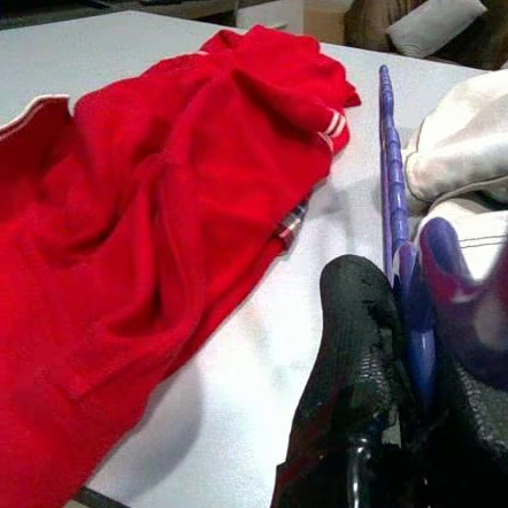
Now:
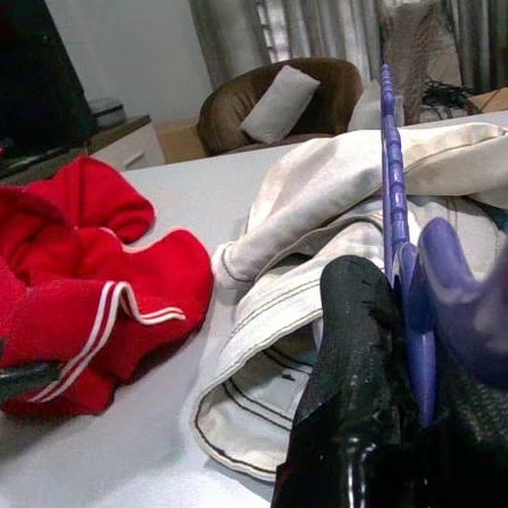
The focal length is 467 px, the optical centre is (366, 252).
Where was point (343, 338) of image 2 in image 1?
on the gripper
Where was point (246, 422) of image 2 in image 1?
hidden
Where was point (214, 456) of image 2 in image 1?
hidden
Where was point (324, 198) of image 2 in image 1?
out of view
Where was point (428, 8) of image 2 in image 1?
out of view
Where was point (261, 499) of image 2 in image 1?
hidden
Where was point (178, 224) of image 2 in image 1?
hidden
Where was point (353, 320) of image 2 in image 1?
on the gripper
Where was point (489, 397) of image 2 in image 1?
on the gripper
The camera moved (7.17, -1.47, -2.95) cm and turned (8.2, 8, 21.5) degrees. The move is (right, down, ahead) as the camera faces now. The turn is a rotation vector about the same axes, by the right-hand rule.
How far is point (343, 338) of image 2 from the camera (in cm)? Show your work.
In image 1: it moves with the camera, so can't triangulate
Depth ~ 6.9 cm
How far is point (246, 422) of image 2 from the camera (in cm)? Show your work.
In image 1: hidden, so can't triangulate
Depth ~ 22.7 cm
